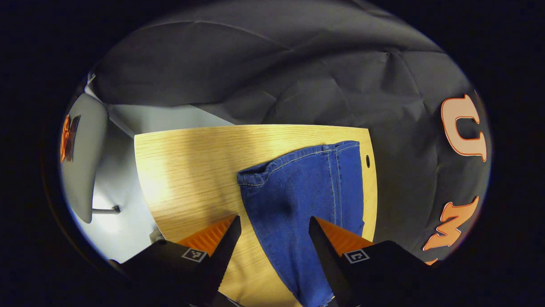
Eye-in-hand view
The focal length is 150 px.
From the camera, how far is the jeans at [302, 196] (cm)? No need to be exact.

The depth is 22 cm.

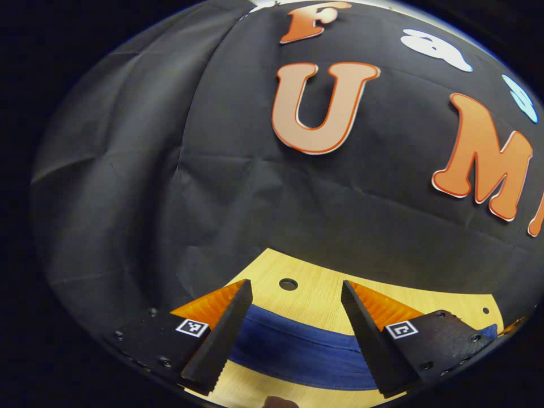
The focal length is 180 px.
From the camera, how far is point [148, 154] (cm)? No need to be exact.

The depth is 42 cm.

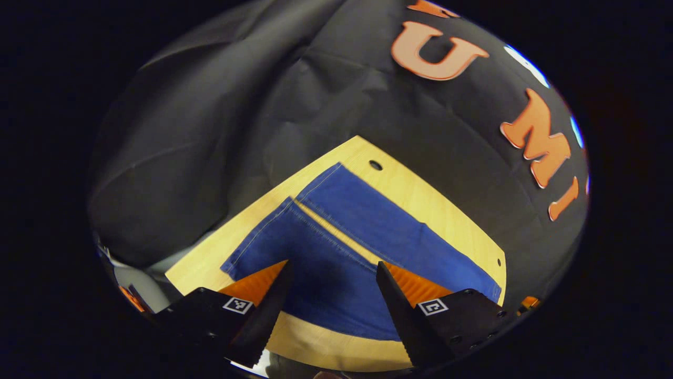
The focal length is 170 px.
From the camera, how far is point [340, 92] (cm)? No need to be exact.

The depth is 52 cm.

